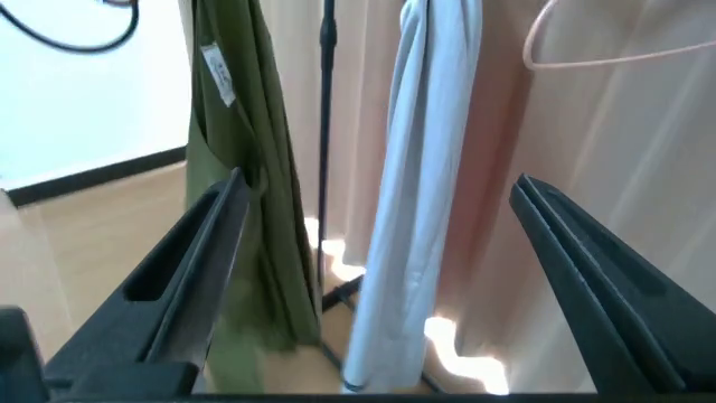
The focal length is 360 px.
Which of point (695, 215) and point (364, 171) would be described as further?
point (364, 171)

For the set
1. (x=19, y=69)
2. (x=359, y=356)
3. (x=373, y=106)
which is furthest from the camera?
(x=19, y=69)

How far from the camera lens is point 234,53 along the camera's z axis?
0.327m

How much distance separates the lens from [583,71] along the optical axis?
1.829 ft

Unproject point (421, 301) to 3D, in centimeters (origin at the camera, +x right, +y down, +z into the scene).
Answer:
(9.0, 14.3, 52.4)

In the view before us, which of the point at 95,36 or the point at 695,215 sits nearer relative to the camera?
the point at 695,215

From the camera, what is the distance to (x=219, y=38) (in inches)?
12.43

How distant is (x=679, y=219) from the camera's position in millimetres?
546

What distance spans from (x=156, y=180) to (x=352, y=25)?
1264 mm

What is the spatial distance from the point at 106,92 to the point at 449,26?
5.517ft

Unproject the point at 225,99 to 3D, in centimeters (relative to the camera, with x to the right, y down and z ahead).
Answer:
(-12.6, -9.8, 33.8)

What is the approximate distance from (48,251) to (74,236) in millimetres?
89

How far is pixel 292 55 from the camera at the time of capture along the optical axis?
3.013 ft

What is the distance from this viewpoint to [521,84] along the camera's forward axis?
61.9cm

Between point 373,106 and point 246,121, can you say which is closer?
point 246,121

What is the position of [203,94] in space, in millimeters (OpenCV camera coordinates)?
(-146, -101, 333)

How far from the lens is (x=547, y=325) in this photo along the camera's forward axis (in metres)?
0.781

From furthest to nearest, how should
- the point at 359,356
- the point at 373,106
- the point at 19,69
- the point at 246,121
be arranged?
the point at 19,69 → the point at 373,106 → the point at 359,356 → the point at 246,121

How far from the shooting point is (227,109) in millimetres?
342

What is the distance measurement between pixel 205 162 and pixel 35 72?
4.948 feet

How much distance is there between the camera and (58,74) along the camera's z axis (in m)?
1.376

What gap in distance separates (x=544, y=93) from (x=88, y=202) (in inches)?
67.82

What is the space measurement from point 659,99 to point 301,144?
823 mm
